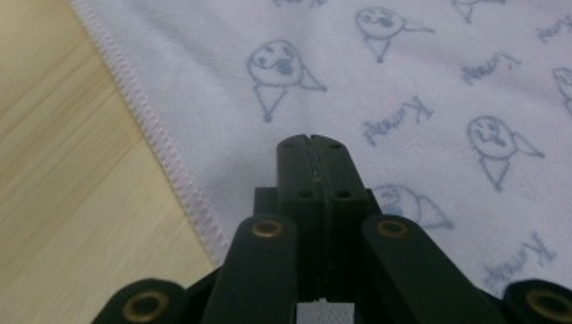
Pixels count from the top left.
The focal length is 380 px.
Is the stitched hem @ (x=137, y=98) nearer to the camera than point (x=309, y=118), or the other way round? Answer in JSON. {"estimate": "stitched hem @ (x=137, y=98)"}
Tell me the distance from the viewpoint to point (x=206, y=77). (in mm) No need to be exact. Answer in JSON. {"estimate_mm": 124}
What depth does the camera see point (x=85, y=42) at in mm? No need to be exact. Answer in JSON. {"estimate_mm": 128}
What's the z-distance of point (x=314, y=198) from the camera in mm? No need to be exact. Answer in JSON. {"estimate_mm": 78}
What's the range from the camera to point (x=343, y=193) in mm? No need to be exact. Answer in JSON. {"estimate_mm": 80}
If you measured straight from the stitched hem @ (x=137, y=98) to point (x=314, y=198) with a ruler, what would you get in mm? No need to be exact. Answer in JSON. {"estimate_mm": 66}
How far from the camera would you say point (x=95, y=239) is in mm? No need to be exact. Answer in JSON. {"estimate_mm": 113}
